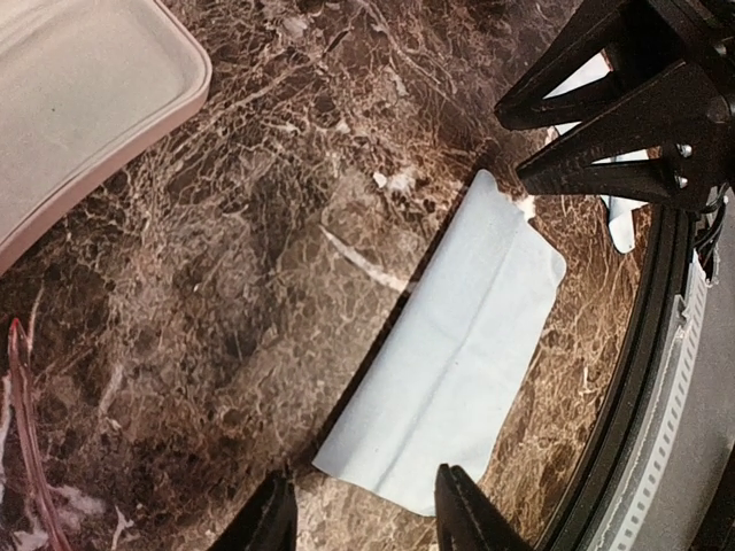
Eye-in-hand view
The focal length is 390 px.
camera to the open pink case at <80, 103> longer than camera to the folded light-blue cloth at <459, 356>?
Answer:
No.
